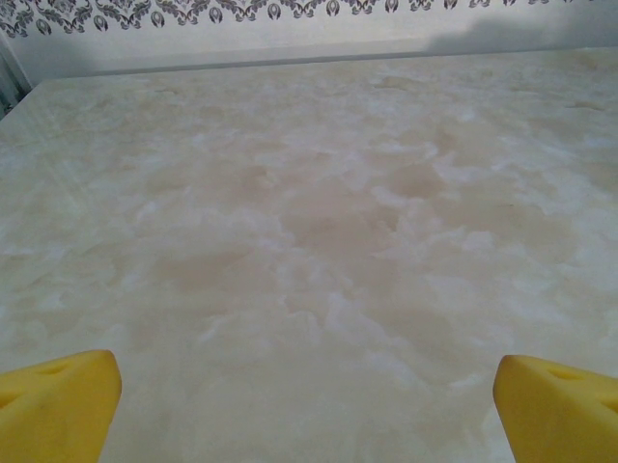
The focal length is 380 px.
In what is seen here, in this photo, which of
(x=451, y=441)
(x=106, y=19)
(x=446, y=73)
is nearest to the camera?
(x=451, y=441)

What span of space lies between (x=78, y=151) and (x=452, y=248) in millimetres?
289

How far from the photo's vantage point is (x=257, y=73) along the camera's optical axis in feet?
1.26

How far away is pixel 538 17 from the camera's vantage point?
0.39 m

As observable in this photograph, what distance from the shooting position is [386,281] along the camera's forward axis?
0.20 meters

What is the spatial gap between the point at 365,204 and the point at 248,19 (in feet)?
0.88

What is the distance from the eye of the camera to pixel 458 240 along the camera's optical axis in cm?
21.7

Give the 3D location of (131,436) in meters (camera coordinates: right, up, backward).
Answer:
(-0.070, -0.083, -0.154)

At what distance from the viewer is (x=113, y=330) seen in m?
0.19

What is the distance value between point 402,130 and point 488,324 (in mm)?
172

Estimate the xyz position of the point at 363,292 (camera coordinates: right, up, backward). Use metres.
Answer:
(0.031, -0.030, -0.196)

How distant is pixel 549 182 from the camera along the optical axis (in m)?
0.25

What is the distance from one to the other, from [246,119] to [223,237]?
137 millimetres

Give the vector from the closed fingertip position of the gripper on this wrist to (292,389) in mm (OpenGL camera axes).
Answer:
(-5, -33, -70)

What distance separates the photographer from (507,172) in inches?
10.09

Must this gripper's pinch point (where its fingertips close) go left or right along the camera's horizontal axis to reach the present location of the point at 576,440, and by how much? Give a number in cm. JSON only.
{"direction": "right", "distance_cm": 4.8}

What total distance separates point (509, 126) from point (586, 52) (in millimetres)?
179

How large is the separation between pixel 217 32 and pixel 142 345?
342mm

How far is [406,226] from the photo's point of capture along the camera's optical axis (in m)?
0.23

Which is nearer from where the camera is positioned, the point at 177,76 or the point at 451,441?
the point at 451,441

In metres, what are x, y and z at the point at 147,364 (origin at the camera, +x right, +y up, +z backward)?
(-0.072, -0.060, -0.175)

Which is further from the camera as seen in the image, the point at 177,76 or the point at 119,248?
the point at 177,76

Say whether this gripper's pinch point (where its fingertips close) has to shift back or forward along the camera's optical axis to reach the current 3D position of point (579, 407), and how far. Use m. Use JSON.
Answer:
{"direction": "back", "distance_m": 0.027}

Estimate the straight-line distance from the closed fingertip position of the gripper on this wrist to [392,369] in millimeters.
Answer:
87

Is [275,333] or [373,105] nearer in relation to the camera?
[275,333]

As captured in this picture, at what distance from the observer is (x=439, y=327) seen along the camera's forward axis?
0.18 m

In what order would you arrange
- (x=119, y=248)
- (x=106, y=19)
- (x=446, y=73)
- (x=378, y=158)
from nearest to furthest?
1. (x=119, y=248)
2. (x=378, y=158)
3. (x=446, y=73)
4. (x=106, y=19)
